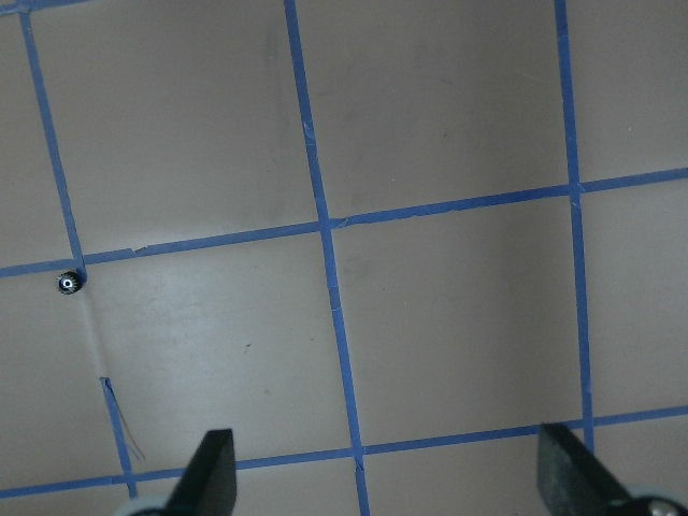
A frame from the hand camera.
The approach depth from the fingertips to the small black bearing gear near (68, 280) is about 0.329 meters.
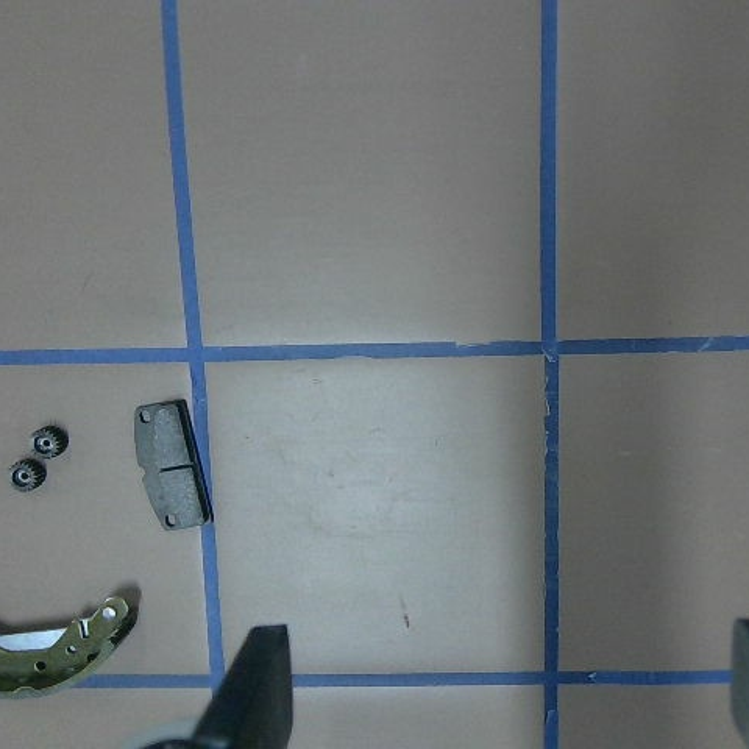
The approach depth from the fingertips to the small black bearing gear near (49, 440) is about 0.329 meters.
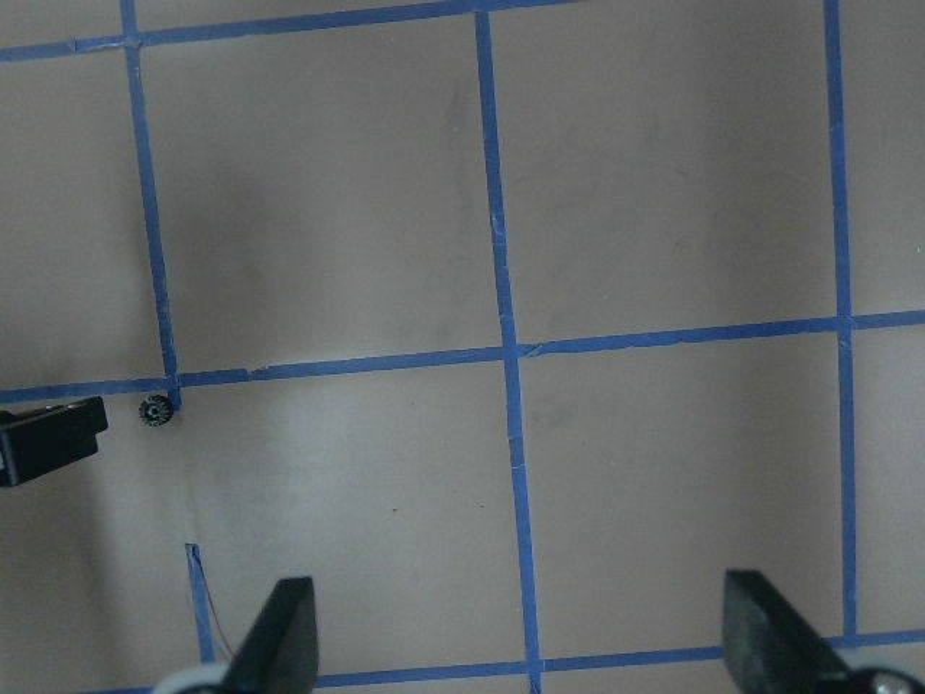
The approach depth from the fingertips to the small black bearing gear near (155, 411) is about 0.325 meters.
